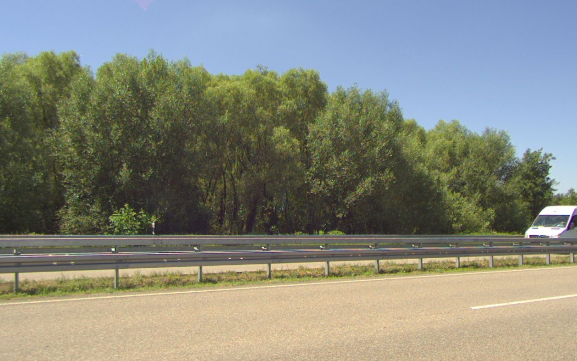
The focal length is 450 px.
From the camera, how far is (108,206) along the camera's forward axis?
90.1 ft

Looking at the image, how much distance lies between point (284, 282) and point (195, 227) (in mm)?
21710

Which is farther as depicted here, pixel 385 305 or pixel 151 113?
pixel 151 113

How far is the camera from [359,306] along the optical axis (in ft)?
25.3

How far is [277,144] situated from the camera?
34535 mm

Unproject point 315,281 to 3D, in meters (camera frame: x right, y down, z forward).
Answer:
(0.63, 2.29, 10.57)

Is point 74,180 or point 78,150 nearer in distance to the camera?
point 78,150

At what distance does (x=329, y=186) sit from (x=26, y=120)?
23.1 metres

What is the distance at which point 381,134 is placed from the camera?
117 feet

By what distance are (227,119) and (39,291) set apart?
28071 millimetres

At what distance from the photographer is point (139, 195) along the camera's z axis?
92.3 ft

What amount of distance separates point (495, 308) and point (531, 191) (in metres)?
58.7

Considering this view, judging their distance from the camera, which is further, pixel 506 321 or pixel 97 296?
pixel 97 296

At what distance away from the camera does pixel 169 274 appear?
10645mm

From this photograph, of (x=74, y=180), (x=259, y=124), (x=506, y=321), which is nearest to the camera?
(x=506, y=321)

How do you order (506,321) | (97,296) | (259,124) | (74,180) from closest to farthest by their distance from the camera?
(506,321) → (97,296) → (74,180) → (259,124)

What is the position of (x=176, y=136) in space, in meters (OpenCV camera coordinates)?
(-7.28, -2.75, 29.05)

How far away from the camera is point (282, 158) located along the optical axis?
137 ft

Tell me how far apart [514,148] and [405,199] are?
64.4 ft

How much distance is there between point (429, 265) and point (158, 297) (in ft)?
34.3

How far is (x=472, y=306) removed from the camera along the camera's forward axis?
8.22 meters

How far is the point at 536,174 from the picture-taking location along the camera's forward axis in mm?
60049

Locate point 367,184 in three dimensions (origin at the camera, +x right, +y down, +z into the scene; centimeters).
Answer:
(597, 30, 3495)
